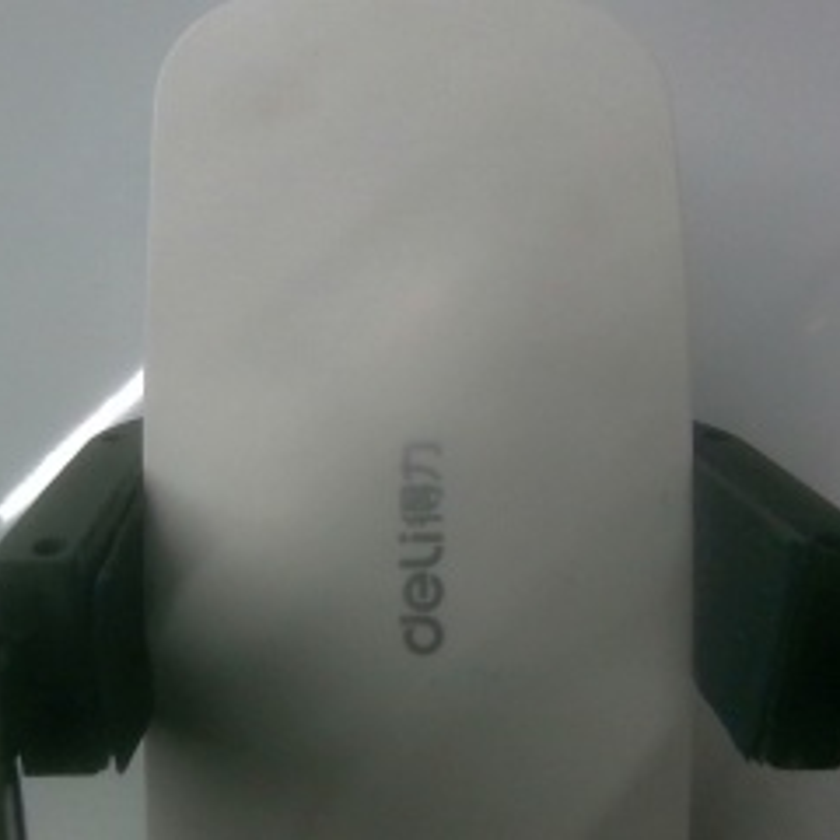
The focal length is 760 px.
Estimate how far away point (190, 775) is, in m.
0.080
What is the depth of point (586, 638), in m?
0.079
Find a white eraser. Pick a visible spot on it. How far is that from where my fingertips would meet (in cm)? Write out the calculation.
Where the fingertips would meet: at (397, 470), depth ~ 11.4 cm
White eraser: at (421, 554), depth ~ 8.0 cm
Ahead = object depth - fingertip depth = 8.0 - 11.4 = -3.4 cm
Right of the fingertips ~ 0.0 cm
Down from the fingertips ~ 0.7 cm
Straight-line distance = sqrt(ahead**2 + right**2 + down**2) = sqrt((-3.4)**2 + 0.0**2 + 0.7**2) = 3.5 cm
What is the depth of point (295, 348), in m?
0.083
